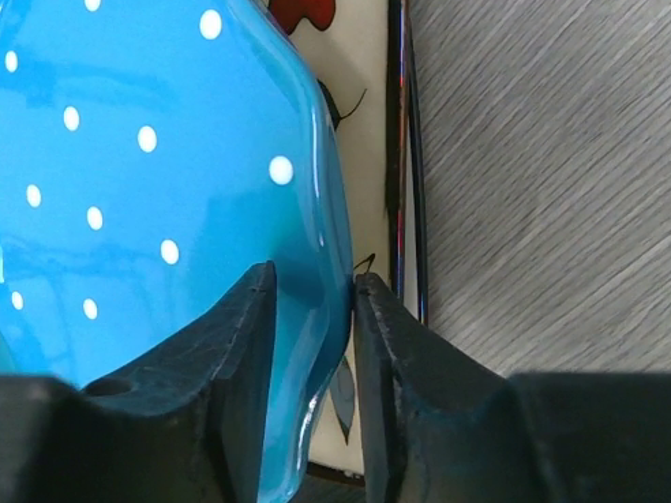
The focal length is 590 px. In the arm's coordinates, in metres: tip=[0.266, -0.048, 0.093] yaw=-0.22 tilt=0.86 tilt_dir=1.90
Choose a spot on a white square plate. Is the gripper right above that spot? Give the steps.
White square plate: at (356, 38)
Spot straight below the gripper: (311, 282)
Gap right in the picture ≈ -0.012 m (as if seen from straight overhead; perspective puts the point's pixel right of the landing spot)
Gap up in the picture ≈ 0.065 m
Picture right, in the arm's axes = (cos(yaw), sin(yaw)) = (cos(-0.22), sin(-0.22)) = (0.976, -0.218)
Picture up, in the arm's axes = (-sin(yaw), cos(yaw)) = (0.218, 0.976)
Move = gap right × picture right + gap up × picture up = -0.012 × (0.976, -0.218) + 0.065 × (0.218, 0.976) = (0.002, 0.066) m
New position = tip + move = (0.266, -0.048) + (0.002, 0.066) = (0.268, 0.018) m
Distance to move = √(0.002² + 0.066²) = 0.066 m
Lined up (within 0.02 m)? 0.066 ≥ 0.02, so no
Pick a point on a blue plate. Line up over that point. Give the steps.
Blue plate: at (111, 147)
Spot straight below the gripper: (311, 282)
Gap right in the picture ≈ -0.074 m
Gap up in the picture ≈ 0.032 m
Picture right, in the arm's axes = (cos(yaw), sin(yaw)) = (cos(-0.22), sin(-0.22)) = (0.976, -0.218)
Picture up, in the arm's axes = (-sin(yaw), cos(yaw)) = (0.218, 0.976)
Move = gap right × picture right + gap up × picture up = -0.074 × (0.976, -0.218) + 0.032 × (0.218, 0.976) = (-0.065, 0.047) m
New position = tip + move = (0.266, -0.048) + (-0.065, 0.047) = (0.201, -0.001) m
Distance to move = √((-0.065)² + 0.047²) = 0.080 m
Lined up to begin with (within 0.02 m)? 0.080 ≥ 0.02, so no
